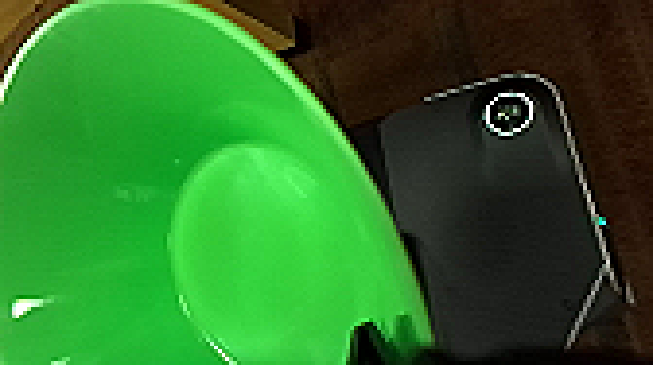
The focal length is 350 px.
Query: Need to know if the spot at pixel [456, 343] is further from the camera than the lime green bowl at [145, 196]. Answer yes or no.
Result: yes
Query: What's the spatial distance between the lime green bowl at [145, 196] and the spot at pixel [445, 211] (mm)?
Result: about 387 millimetres
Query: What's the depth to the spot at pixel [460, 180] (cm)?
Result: about 46.2 centimetres
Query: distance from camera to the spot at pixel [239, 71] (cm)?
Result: about 12.0 centimetres
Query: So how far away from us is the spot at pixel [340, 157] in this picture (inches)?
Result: about 4.0 inches
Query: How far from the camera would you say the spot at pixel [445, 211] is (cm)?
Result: about 46.9 centimetres
